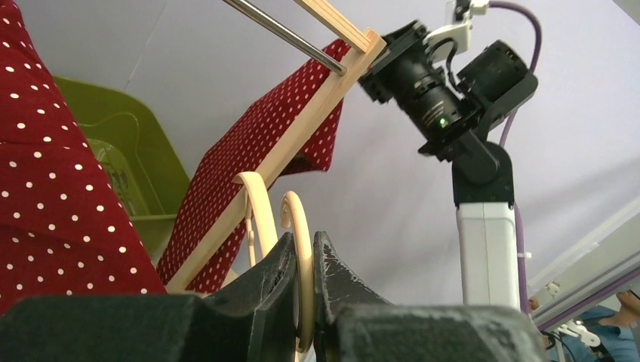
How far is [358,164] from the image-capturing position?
721 mm

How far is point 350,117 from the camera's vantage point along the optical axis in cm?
70.0

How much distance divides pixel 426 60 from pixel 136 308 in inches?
16.01

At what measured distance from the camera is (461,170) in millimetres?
333

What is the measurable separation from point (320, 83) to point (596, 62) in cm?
55.6

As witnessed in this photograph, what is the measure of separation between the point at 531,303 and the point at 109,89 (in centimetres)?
101.5

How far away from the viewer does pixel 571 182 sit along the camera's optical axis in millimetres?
650

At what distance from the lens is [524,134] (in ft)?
2.11

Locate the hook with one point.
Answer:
(301, 222)

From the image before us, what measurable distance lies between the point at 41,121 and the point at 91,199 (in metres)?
0.05

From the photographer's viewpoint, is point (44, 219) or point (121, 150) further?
point (121, 150)

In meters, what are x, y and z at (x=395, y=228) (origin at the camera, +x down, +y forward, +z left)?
(0.100, 0.741, -0.161)

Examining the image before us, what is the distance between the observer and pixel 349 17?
25.73 inches

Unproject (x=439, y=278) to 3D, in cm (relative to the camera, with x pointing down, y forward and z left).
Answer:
(22.0, 75.1, -26.7)

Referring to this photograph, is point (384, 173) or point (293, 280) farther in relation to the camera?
point (384, 173)

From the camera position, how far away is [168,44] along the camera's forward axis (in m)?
0.77

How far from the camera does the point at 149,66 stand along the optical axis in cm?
80.0

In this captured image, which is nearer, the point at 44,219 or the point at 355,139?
the point at 44,219

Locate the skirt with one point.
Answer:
(248, 159)
